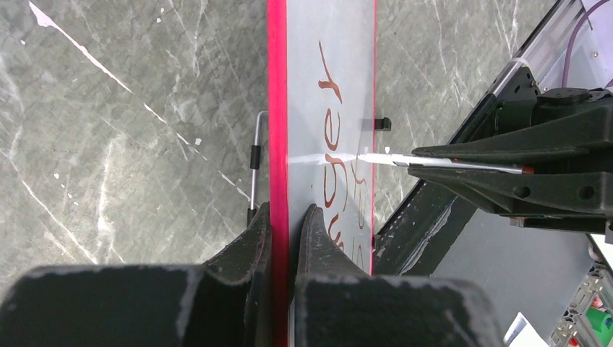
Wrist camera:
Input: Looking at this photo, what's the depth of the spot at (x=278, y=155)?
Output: roughly 4.3 inches
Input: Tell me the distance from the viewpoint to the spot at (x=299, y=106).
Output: roughly 5.0 inches
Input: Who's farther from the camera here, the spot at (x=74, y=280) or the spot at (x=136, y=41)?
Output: the spot at (x=136, y=41)
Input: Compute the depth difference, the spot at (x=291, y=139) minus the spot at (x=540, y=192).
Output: roughly -2.8 inches
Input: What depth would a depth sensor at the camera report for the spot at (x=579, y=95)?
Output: roughly 14.8 inches
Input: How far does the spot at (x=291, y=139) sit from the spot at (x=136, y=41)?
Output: roughly 10.3 inches
